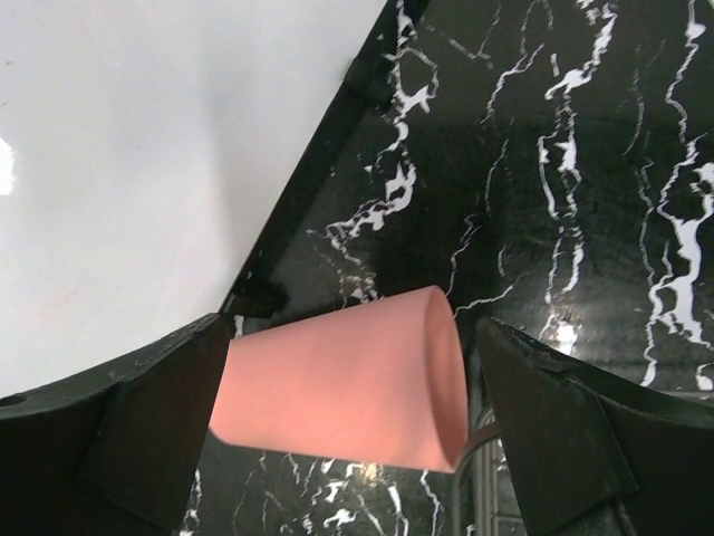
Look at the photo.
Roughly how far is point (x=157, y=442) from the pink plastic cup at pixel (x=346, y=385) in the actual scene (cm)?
10.6 cm.
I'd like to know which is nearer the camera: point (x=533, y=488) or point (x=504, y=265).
Point (x=533, y=488).
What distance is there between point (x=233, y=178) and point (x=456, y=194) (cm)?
12.3 cm.
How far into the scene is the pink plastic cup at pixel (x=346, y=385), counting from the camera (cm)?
19.5 cm.
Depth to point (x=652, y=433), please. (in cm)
6.4 cm.
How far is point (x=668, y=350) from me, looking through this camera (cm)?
22.4 cm.
